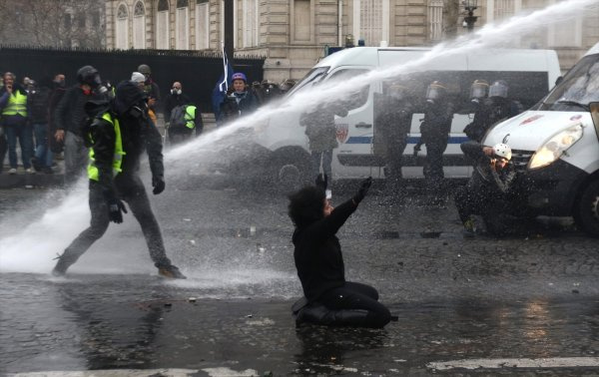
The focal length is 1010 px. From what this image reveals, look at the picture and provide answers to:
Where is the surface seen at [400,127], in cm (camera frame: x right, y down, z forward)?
(153, -93, 1523)

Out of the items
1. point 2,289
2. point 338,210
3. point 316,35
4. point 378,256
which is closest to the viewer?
point 338,210

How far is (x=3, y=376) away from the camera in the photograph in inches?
219

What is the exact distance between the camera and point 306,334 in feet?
21.5

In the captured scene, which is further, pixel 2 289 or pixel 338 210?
pixel 2 289

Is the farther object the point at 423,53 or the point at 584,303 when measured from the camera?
the point at 423,53

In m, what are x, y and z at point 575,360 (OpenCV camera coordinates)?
(1.63, 1.01, 5.93)

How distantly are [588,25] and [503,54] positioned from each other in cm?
2314

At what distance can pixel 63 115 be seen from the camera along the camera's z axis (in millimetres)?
12047

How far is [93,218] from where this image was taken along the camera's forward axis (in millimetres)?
8336

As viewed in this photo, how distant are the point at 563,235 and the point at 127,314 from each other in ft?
19.2

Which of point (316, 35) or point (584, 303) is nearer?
point (584, 303)

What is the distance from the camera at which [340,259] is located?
679cm

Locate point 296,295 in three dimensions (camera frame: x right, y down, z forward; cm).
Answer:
(-3, 84, 789)

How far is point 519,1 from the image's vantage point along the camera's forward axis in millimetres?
38344

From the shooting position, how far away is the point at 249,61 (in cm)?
3341

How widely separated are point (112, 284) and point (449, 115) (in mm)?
8157

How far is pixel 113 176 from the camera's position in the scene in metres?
8.11

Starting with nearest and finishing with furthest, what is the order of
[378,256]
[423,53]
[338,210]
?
[338,210]
[378,256]
[423,53]

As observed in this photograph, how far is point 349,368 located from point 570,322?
197 centimetres

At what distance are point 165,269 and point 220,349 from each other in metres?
2.37

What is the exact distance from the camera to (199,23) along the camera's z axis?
1806 inches

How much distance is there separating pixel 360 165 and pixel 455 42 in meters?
2.41
